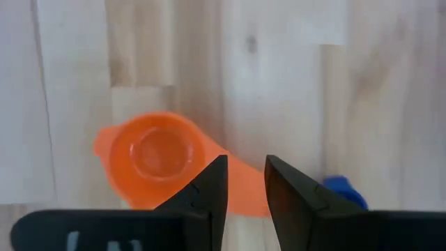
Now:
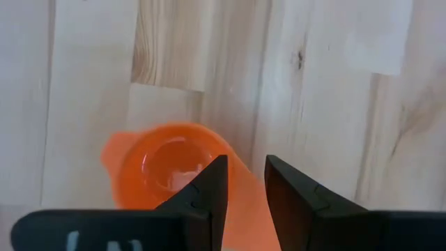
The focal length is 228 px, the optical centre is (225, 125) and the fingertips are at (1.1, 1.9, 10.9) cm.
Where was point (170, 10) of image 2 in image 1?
[133, 21]
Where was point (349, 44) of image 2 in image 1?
[294, 24]
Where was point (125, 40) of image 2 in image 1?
[100, 53]
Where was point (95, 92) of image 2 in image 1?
[83, 99]
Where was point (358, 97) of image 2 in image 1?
[310, 70]
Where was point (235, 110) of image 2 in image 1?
[203, 97]
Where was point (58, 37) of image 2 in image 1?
[46, 58]
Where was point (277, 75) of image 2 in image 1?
[235, 61]
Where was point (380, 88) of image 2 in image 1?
[328, 59]
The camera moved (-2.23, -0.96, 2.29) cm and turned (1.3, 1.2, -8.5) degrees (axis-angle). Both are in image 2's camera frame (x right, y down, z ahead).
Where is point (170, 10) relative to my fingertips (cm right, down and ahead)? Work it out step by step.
In image 1: (133, 21)
Lens distortion: small
Without the rotation = (133, 21) rotated by (-1.3, -1.2, 8.5) degrees = (144, 14)
Parallax in x = 144 − 170 = -26 px
Pixels from centre = 144 − 225 = -81 px
Depth = (focal length × move right − pixels from centre × move ahead) / parallax = (228 × (-2.23) − (-81) × 2.29) / (-26) = (-508.44 − (-185.49)) / (-26) = -322.95 / (-26) = 12.4 cm
Right of the camera = (x − centre x) × depth / focal length = (170 − 225) × 12.4 / 228 = -3.0 cm
Down from the camera = (y − centre y) × depth / focal length = (10 − 125) × 12.4 / 228 = -6.3 cm
Offset = (right, down, depth) − fingertips = (-3.0, -6.3, 12.4) − (1.1, 1.9, 10.9) = (-4.1, -8.2, 1.5) cm
Is that point where the fingertips would close? no
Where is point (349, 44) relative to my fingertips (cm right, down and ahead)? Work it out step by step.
In image 1: (294, 24)
Lens distortion: small
Without the rotation = (294, 24) rotated by (-1.3, -1.2, 8.5) degrees = (302, 41)
Parallax in x = 302 − 349 = -47 px
Pixels from centre = 302 − 225 = 77 px
Depth = (focal length × move right − pixels from centre × move ahead) / parallax = (228 × (-2.23) − 77 × 2.29) / (-47) = (-508.44 − 176.33) / (-47) = -684.77 / (-47) = 14.6 cm
Right of the camera ≈ 8.1 cm
Down from the camera ≈ -5.2 cm
Offset = (right, down, depth) − fingertips = (8.1, -5.2, 14.6) − (1.1, 1.9, 10.9) = (7.0, -7.1, 3.7) cm
Is that point where the fingertips would close? no
